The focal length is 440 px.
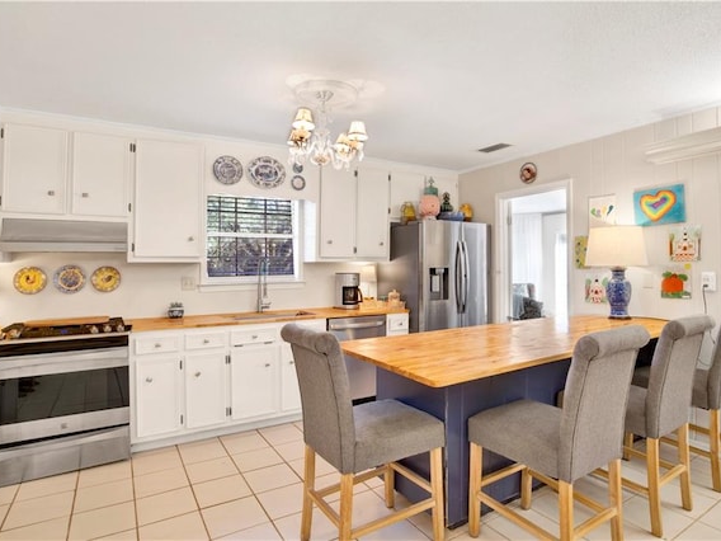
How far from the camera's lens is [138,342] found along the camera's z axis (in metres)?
3.07

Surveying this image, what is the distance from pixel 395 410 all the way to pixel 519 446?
560 mm

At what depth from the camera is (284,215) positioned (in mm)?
4300

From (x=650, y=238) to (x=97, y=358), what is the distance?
13.2 ft

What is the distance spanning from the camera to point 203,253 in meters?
3.63

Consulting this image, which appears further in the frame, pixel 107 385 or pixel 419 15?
pixel 107 385

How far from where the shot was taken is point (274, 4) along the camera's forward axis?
5.98ft

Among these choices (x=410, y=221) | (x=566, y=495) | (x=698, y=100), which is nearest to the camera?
(x=566, y=495)

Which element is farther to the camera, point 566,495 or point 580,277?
point 580,277

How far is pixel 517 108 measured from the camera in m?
3.03

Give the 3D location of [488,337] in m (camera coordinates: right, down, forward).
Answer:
(0.75, 0.39, 2.55)

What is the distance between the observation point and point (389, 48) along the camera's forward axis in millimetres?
2170

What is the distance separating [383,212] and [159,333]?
7.79 ft

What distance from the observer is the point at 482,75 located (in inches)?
97.9

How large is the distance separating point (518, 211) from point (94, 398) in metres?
6.61

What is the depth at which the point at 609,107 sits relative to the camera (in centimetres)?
300

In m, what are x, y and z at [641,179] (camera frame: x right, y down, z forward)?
(2.16, -0.70, 3.34)

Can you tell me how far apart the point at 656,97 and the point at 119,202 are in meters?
3.80

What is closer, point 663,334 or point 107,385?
point 663,334

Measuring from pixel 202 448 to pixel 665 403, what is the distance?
290cm

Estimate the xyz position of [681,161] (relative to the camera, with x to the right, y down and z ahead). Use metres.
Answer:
(2.29, -0.78, 3.10)

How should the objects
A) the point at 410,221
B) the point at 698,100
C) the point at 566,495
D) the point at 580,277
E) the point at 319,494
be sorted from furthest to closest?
the point at 410,221, the point at 580,277, the point at 698,100, the point at 319,494, the point at 566,495

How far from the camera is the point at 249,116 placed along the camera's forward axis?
318cm
